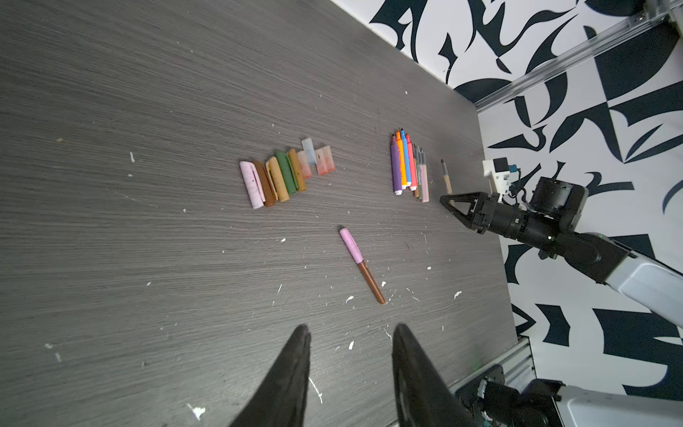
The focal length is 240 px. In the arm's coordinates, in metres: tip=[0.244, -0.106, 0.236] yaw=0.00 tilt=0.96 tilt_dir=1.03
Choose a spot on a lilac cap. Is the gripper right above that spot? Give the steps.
Lilac cap: at (350, 245)
Going straight down, the gripper lands at: (227, 306)
Gap right in the picture ~ 0.164 m
Gap up in the picture ~ 0.077 m
Picture right, in the arm's axes = (cos(yaw), sin(yaw)) = (cos(0.00), sin(0.00)) = (1.000, 0.000)
Picture up, in the arm's axes = (-sin(yaw), cos(yaw)) = (0.000, 1.000)
Move = gap right * picture right + gap up * picture up = 0.164 * (1.000, 0.000) + 0.077 * (0.000, 1.000) = (0.164, 0.077) m
Goal = tip + move = (0.244, -0.106) + (0.164, 0.077) = (0.408, -0.029) m
Distance to move = sqrt(0.164**2 + 0.077**2) = 0.181 m
Lined up (within 0.02 m)? 0.181 >= 0.02, so no
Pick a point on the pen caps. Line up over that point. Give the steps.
Pen caps: at (287, 172)
Going straight down, the gripper lands at: (227, 306)
Gap right in the picture ~ 0.050 m
Gap up in the picture ~ 0.161 m
Picture right, in the arm's axes = (cos(yaw), sin(yaw)) = (cos(0.00), sin(0.00)) = (1.000, 0.000)
Picture up, in the arm's axes = (-sin(yaw), cos(yaw)) = (0.000, 1.000)
Move = gap right * picture right + gap up * picture up = 0.050 * (1.000, 0.000) + 0.161 * (0.000, 1.000) = (0.050, 0.161) m
Goal = tip + move = (0.244, -0.106) + (0.050, 0.161) = (0.294, 0.055) m
Distance to move = sqrt(0.050**2 + 0.161**2) = 0.169 m
Lined up before the move (within 0.02 m)? 0.169 >= 0.02, so no
